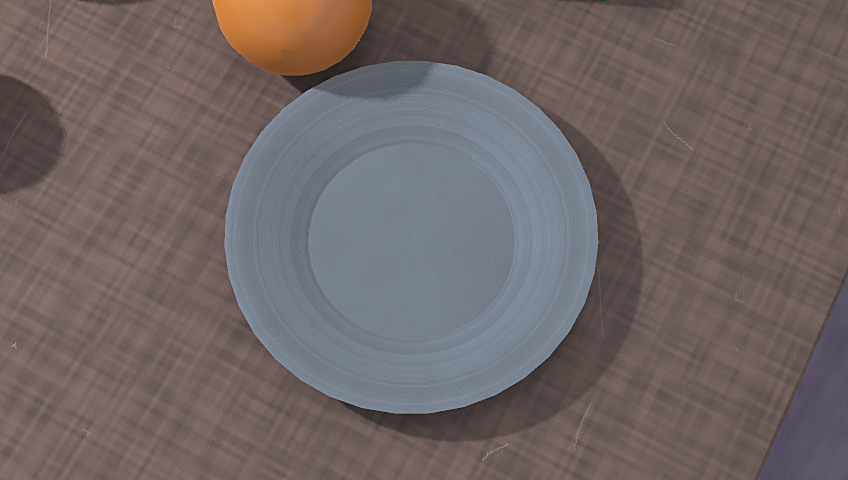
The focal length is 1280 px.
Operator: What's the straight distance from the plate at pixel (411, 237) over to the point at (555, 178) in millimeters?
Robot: Approximately 74 millimetres
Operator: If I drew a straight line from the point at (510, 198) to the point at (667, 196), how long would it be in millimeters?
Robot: Approximately 77 millimetres
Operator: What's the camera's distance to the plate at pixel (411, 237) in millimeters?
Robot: Approximately 610 millimetres
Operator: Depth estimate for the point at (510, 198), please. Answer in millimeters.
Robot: Approximately 615 millimetres
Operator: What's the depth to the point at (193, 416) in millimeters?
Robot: Approximately 586 millimetres
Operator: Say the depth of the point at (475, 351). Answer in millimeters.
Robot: Approximately 585 millimetres
